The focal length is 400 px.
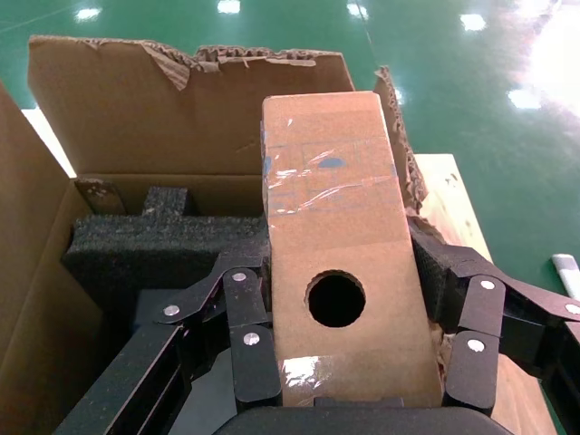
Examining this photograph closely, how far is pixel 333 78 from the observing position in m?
0.328

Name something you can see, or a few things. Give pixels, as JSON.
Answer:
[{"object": "box", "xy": [334, 227]}]

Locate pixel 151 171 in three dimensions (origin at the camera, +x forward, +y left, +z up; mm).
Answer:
(412, 140, 47)

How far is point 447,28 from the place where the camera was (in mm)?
1934

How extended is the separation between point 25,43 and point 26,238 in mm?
1589

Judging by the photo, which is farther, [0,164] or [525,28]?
[525,28]

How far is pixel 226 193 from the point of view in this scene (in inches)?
17.30

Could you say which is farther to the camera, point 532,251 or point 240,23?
point 240,23

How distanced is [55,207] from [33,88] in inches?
4.10

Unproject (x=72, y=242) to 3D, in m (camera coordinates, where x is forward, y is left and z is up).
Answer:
(0.377, 0.201, -0.023)

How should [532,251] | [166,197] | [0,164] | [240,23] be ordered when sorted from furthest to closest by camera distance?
[240,23] → [532,251] → [166,197] → [0,164]

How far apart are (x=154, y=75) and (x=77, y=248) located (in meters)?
0.171

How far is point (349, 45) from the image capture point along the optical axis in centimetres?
180.4

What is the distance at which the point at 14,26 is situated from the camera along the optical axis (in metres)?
1.580

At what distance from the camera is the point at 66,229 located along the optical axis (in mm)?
390

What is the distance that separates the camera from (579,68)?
1883 mm

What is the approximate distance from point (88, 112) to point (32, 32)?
1.599 meters

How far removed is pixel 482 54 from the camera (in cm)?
185.5
